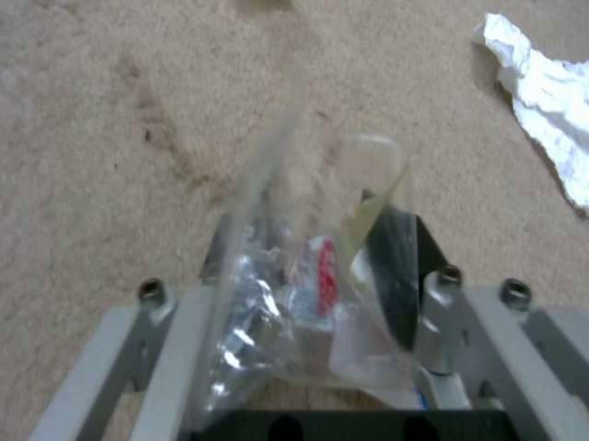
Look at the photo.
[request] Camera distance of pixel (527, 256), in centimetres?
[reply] around 21.0 centimetres
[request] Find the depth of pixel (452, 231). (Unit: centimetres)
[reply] around 20.0 centimetres
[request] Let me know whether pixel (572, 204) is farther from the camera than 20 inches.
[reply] no
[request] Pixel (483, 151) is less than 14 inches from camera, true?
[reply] yes
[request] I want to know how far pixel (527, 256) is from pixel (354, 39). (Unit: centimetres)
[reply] around 17.5 centimetres
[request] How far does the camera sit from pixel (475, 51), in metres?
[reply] around 0.283 metres
